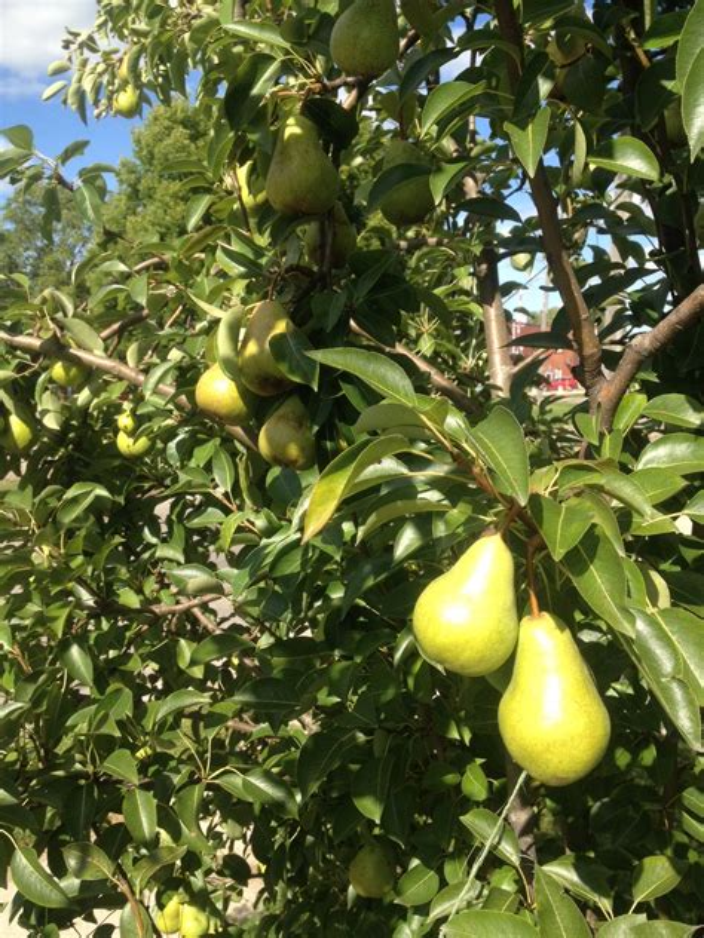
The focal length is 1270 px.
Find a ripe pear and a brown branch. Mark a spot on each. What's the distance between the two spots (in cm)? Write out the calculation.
Ripe pear: at (553, 705), depth ≈ 69.4 cm
Brown branch: at (428, 371), depth ≈ 115.2 cm
Difference across the image ≈ 22.1 cm
Depth difference = 115.2 - 69.4 = 45.8 cm
Distance = sqrt(difference across the image^2 + depth difference^2) = sqrt(22.1^2 + 45.8^2) = 50.9 cm
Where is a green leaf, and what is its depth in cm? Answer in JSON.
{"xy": [345, 478], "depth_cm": 67.2}
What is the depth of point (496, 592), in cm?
69.5
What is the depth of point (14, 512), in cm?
131.0
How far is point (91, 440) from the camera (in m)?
1.513
